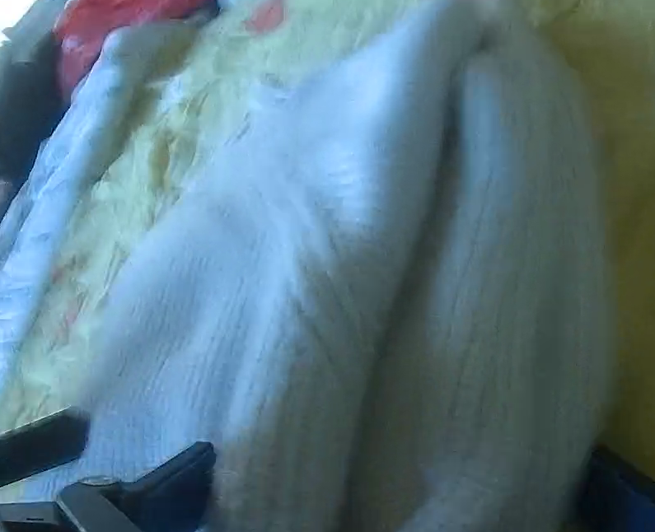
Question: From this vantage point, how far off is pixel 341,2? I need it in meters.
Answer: I'd say 0.453 meters.

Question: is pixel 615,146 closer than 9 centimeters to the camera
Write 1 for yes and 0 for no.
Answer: 0

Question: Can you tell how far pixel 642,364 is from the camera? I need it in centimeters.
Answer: It's about 13.5 centimeters away.

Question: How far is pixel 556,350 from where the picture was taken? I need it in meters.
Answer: Depth: 0.116 meters.

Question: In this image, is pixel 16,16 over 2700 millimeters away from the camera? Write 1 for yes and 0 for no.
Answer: 0

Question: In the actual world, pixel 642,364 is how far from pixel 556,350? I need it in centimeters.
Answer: I get 3.8 centimeters.

